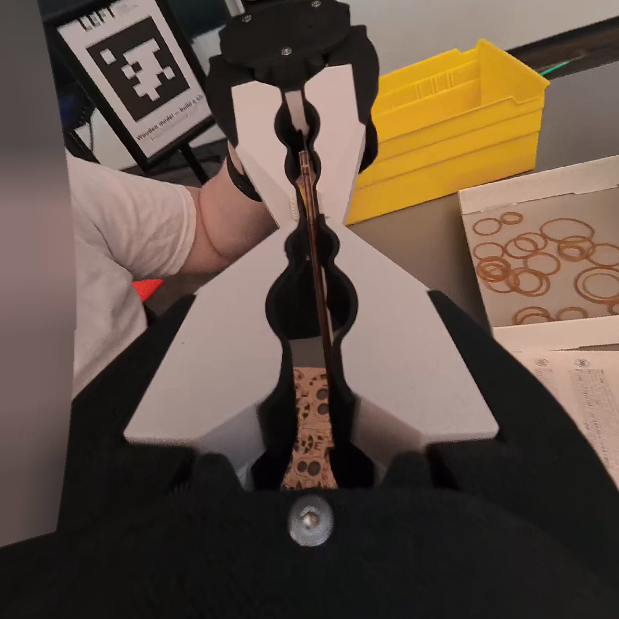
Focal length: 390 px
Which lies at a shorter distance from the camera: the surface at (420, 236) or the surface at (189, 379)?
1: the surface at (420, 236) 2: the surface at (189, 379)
2
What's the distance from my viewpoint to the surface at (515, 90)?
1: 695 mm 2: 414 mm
2
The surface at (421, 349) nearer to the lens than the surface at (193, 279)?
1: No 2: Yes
2
